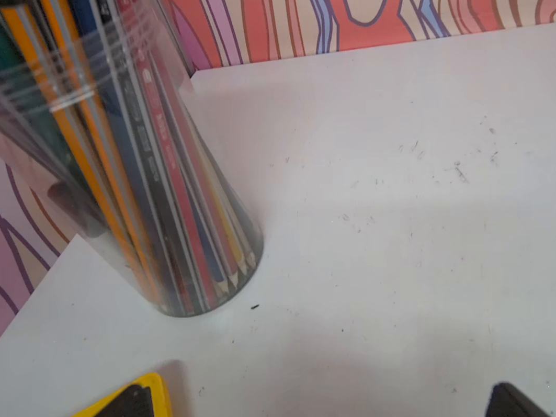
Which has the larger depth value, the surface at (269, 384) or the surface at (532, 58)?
The surface at (532, 58).
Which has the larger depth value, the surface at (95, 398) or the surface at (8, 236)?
The surface at (8, 236).
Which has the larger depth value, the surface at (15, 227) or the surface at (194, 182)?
The surface at (15, 227).
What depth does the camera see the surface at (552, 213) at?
Approximately 193 millimeters.
